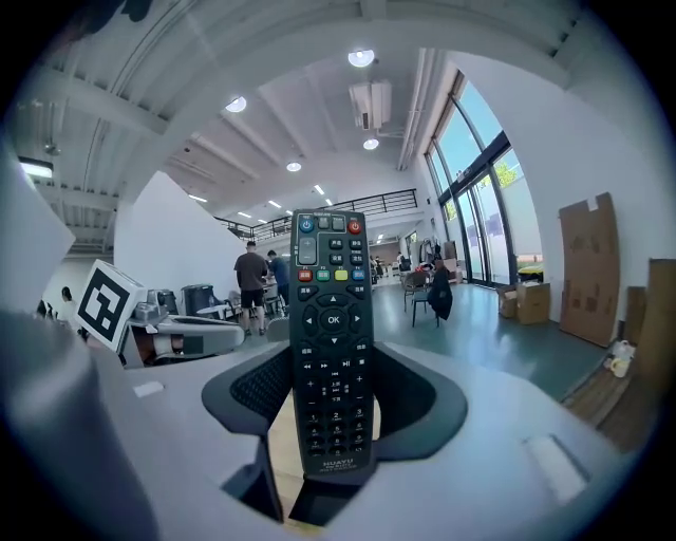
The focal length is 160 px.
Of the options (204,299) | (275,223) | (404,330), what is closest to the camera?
(404,330)

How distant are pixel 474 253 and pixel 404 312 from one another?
2388 millimetres

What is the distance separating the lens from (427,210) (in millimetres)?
4862

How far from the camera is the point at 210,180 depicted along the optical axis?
17.272 feet

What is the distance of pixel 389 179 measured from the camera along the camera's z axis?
5.666m

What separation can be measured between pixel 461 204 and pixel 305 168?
589.0cm

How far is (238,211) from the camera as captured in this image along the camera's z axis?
6.832m

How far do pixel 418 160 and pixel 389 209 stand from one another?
6.787 feet

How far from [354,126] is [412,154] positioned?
2.274 metres

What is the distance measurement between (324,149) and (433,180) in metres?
4.330

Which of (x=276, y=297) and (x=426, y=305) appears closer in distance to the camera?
(x=426, y=305)

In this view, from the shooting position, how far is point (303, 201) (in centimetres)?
666.4

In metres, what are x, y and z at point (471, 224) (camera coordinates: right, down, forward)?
(3.184, -1.007, 3.031)

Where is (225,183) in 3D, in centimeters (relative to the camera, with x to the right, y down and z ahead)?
(-510.3, -387.8, 601.0)

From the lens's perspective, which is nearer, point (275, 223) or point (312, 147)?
point (312, 147)

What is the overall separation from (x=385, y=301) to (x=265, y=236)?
6038 mm

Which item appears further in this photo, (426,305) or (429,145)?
(429,145)

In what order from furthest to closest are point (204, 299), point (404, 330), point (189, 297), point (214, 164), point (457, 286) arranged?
point (214, 164)
point (457, 286)
point (204, 299)
point (189, 297)
point (404, 330)

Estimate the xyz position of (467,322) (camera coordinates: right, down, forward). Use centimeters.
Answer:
(175.9, 74.5, 172.5)

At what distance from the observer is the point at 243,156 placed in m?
5.065

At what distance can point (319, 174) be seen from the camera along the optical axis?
6102 mm

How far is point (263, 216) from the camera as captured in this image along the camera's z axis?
7042mm

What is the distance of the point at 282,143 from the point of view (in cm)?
501.1
